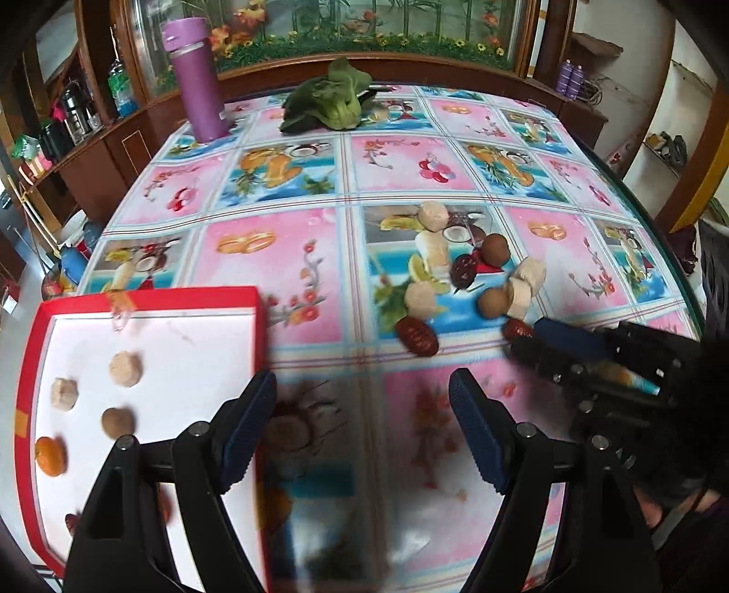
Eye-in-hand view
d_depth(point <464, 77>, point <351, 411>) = 29.4 in
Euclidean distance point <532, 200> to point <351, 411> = 11.3 in
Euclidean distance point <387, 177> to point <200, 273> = 7.9 in
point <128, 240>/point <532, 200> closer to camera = point <128, 240>
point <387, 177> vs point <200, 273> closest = point <200, 273>
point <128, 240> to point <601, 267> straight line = 19.9 in
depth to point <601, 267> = 8.4 in
